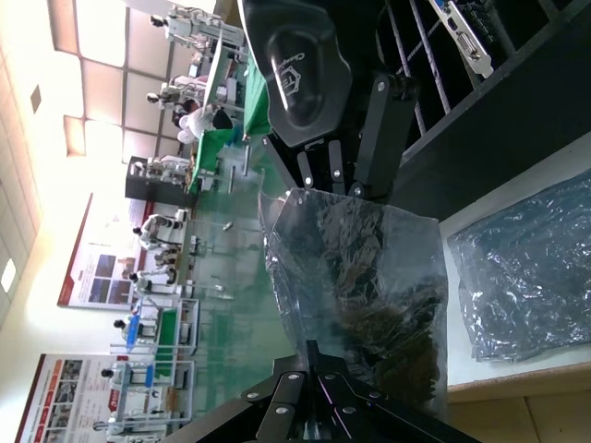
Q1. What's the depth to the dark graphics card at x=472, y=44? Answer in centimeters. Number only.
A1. 36.2

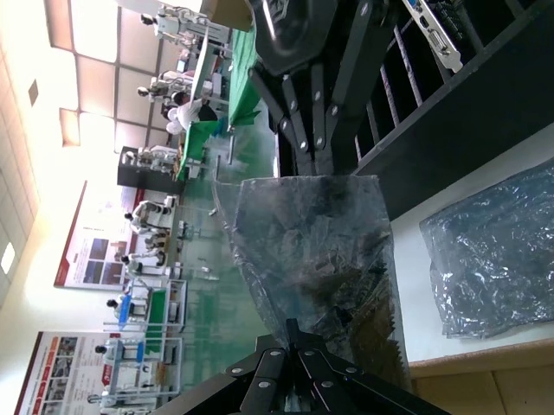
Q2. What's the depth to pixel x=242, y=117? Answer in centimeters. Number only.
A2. 191.6

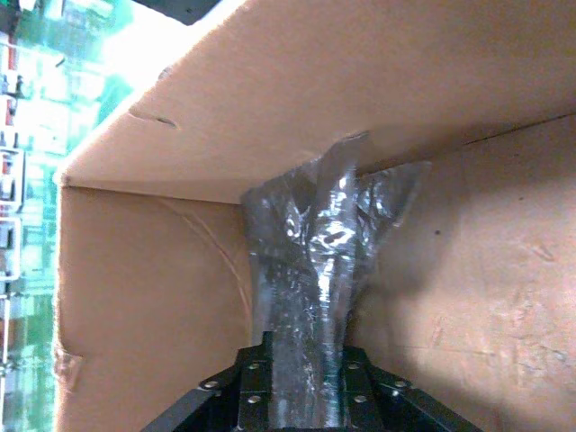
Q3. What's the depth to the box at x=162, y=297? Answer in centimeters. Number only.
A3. 24.2

